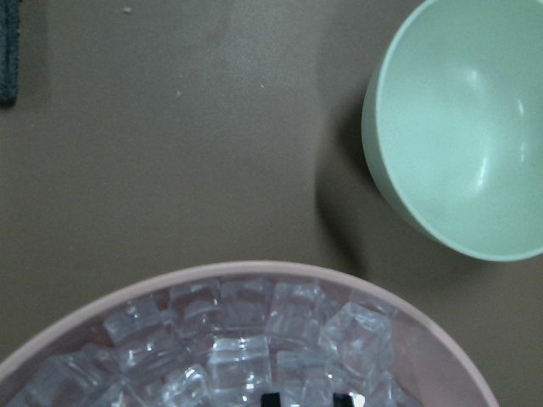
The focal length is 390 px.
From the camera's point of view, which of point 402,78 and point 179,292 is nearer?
point 179,292

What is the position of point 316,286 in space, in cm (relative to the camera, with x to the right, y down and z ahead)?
(1.9, 3.6, 17.0)

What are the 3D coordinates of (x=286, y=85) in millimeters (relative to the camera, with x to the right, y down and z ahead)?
(8, -67, 226)

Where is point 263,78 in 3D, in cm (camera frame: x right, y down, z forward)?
(-0.5, -7.0, 22.3)

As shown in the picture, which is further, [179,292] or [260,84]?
[260,84]

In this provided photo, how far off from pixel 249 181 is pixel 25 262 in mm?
120

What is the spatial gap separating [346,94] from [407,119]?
0.04m

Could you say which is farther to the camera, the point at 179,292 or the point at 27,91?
the point at 27,91

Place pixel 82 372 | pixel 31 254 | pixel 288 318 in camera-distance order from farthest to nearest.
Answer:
pixel 31 254, pixel 288 318, pixel 82 372

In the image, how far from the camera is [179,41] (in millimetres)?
213

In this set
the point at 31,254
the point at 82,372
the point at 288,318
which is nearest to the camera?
the point at 82,372

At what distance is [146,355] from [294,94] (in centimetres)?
15.6

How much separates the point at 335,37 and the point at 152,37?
0.344ft

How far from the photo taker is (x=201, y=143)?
0.21 m

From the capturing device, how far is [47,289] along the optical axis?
19.6cm

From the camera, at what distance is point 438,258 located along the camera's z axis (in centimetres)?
24.4

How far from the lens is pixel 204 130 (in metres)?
0.21

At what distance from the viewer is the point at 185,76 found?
0.21m

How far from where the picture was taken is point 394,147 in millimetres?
234

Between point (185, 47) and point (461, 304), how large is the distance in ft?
0.74

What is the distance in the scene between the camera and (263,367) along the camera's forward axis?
166 millimetres

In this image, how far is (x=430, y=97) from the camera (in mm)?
240

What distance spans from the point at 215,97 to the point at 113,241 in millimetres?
95
